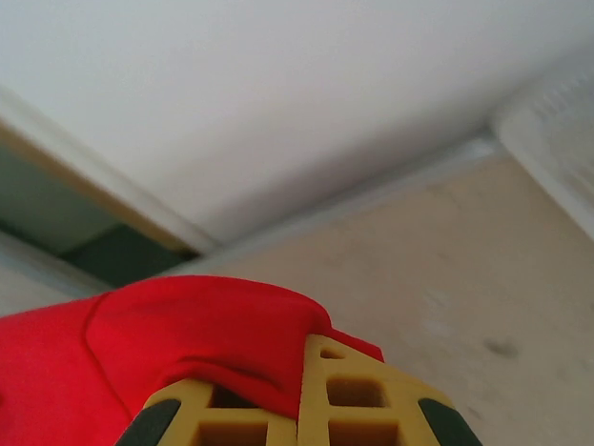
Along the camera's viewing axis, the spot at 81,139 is twenty-six inches out.
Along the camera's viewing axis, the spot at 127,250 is one hundred sixteen inches out.
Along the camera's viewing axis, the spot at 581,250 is sixteen inches out.
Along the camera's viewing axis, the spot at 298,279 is twenty-five inches out.
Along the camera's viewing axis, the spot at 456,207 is twenty-one inches out.
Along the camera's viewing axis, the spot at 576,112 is seventeen inches out.
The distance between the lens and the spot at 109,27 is twenty inches.
